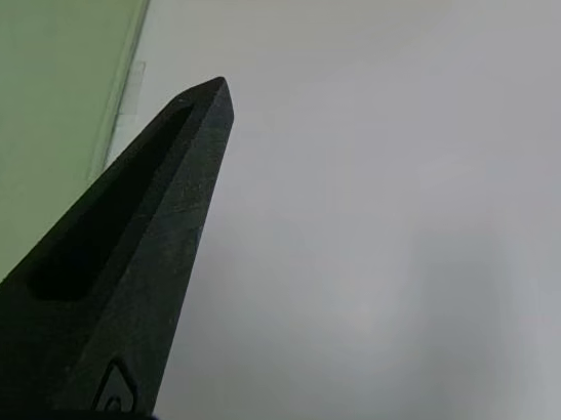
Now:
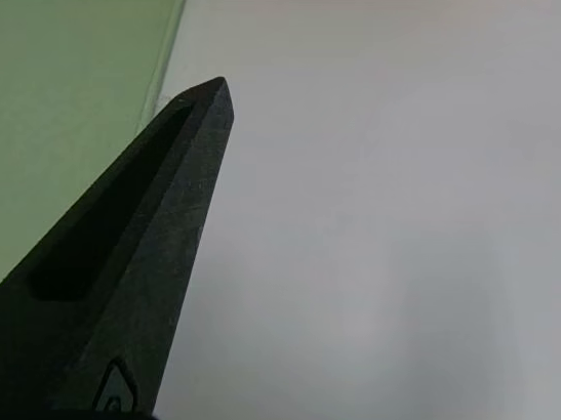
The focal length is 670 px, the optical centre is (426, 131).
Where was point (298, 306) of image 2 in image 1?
[283, 284]
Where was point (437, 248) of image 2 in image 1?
[430, 220]
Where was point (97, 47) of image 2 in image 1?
[66, 9]
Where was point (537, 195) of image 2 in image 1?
[536, 164]
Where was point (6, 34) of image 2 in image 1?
out of view
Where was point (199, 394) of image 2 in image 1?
[177, 378]
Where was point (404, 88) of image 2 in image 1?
[394, 51]
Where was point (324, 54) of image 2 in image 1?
[309, 16]
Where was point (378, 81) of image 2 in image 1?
[367, 44]
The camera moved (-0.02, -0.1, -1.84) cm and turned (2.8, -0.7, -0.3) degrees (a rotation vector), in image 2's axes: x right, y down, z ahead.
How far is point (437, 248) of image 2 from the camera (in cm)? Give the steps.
Same point in image 1: (430, 220)
Lens distortion: small
Corrected for the turn = (430, 220) rotated by (-2.8, 0.7, 0.3) degrees = (438, 254)
Shift in y = 254 - 248 = 6 px, too small to triangulate
Depth ≈ 29.0 cm
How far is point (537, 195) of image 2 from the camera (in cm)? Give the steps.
Same point in image 1: (536, 164)
Lens distortion: small
Corrected for the turn = (536, 164) rotated by (-2.8, 0.7, 0.3) degrees = (545, 198)
Shift in x = 545 - 537 = 8 px, too small to triangulate
Depth ≈ 31.3 cm
